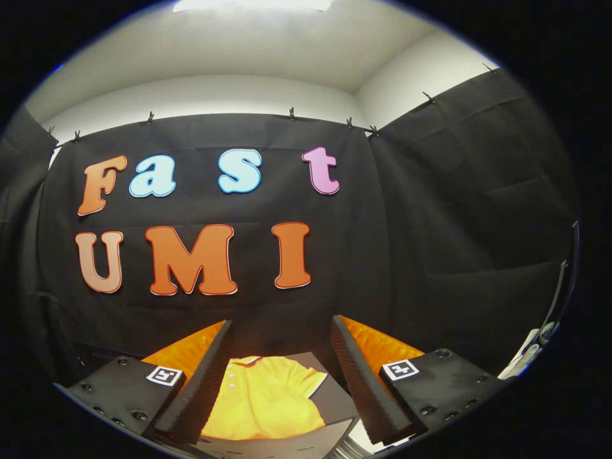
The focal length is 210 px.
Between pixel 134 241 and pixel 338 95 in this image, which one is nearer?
pixel 134 241

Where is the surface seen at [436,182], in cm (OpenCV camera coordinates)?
(59.2, -24.7, 78.7)

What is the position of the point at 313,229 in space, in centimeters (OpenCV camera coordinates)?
(3.6, -0.2, 92.5)

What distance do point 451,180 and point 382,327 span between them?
87.9cm

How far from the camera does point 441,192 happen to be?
76.7cm

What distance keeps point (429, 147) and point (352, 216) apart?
22.28 inches

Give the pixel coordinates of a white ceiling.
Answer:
(250, 57)

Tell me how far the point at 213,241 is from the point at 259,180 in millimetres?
366

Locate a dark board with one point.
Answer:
(336, 398)

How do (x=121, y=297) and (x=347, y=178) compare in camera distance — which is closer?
(x=121, y=297)

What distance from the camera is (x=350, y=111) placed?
5.946ft

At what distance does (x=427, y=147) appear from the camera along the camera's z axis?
2.644ft

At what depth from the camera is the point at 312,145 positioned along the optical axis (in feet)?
3.338

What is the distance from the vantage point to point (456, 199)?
0.701 metres

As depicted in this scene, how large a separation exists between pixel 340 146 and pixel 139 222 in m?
1.097

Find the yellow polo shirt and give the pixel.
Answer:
(266, 398)

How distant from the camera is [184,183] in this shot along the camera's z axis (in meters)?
0.778

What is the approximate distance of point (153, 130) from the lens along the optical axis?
2.513 ft

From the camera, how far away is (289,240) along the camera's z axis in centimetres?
87.7

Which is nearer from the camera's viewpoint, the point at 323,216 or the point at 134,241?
the point at 134,241
